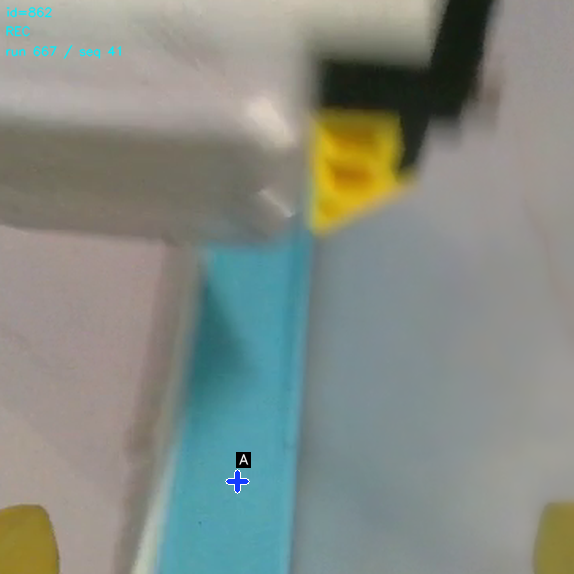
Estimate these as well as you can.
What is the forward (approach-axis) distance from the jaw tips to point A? Around 1.1 inches.
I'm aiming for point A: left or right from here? Left.
